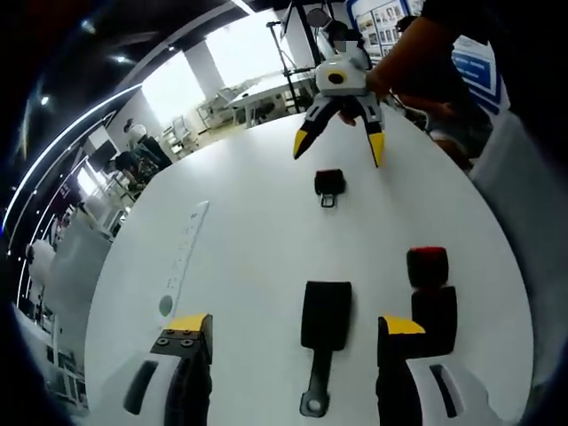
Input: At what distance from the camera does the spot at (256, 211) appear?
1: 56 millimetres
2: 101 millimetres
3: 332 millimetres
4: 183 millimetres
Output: 3
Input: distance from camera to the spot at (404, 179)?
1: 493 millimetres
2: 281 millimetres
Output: 2
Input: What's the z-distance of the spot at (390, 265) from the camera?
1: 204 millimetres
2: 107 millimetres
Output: 1
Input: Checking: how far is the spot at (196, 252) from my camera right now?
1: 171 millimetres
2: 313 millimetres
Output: 2
